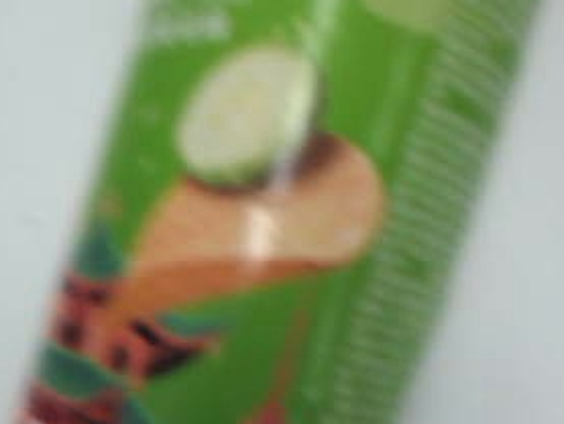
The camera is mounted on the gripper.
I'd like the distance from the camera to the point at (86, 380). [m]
roughly 0.137 m
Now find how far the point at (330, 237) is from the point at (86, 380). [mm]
roughly 42 mm
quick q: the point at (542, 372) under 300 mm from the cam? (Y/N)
Y
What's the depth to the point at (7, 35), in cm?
roughly 21.7 cm
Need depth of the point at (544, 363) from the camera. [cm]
roughly 19.8 cm
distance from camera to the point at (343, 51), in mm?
roughly 134 mm
